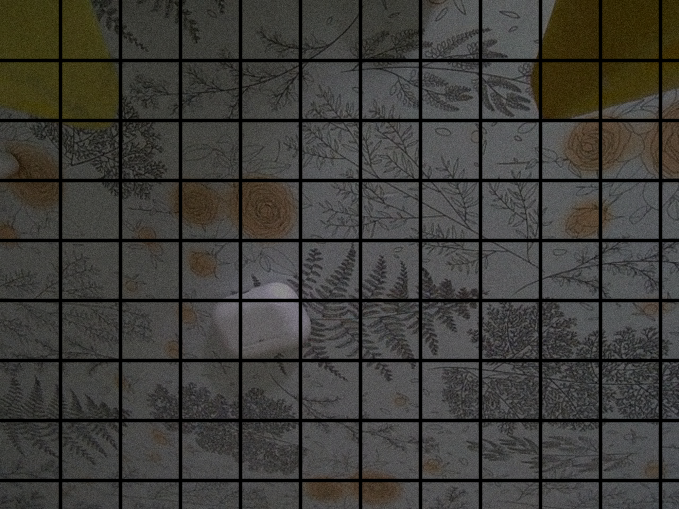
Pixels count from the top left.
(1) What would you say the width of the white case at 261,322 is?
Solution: 5.5 cm.
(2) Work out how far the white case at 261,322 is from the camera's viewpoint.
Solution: 24.8 cm.
